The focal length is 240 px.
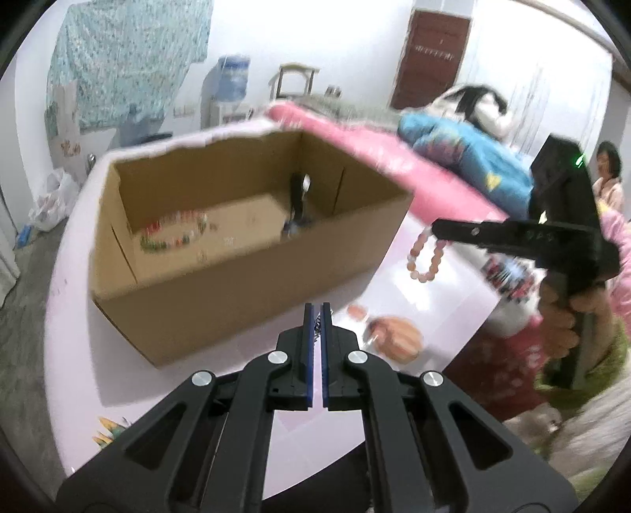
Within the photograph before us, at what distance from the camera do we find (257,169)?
0.35 metres

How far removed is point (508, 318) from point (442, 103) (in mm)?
1254

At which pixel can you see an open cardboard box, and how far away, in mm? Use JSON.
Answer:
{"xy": [245, 284], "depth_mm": 167}

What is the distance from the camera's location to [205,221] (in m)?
0.32

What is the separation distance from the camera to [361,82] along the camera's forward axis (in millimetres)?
2211

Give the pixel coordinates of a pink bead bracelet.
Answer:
[428, 257]

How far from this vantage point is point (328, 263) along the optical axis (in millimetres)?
224

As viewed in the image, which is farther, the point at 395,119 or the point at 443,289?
the point at 395,119

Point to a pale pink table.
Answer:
[434, 284]

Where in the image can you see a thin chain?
(316,326)

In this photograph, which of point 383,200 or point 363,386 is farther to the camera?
point 383,200

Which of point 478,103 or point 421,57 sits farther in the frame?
point 421,57

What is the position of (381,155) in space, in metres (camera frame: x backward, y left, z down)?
(-0.551, -0.158, -0.234)

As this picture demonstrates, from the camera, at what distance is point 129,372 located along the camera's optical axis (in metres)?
0.15

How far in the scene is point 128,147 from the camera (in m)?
1.24

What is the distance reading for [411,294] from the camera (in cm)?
29.0

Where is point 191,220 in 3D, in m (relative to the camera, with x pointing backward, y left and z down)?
(-0.314, 0.182, -0.044)

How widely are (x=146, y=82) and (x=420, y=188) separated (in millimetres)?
1950

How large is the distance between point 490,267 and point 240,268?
1.237 feet

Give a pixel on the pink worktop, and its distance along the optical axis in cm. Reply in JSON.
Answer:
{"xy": [430, 312], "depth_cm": 27.3}

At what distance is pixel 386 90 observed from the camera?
248.0 centimetres

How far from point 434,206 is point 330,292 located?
10.75 inches
